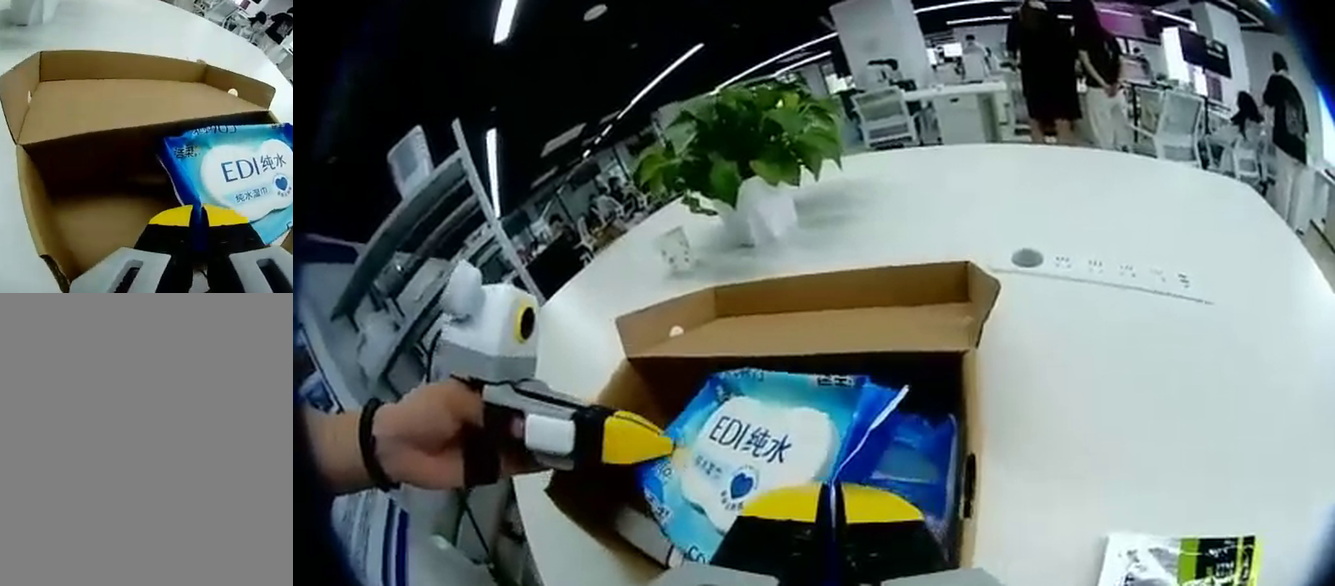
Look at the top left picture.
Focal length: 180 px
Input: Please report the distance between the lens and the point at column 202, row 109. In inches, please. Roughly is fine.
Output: 7
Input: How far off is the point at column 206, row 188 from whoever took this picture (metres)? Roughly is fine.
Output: 0.13
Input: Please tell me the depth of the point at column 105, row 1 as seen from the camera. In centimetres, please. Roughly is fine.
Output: 47
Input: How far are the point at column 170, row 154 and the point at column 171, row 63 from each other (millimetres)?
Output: 198
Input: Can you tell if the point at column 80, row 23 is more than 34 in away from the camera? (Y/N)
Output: N.
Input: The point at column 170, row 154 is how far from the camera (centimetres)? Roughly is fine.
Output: 14
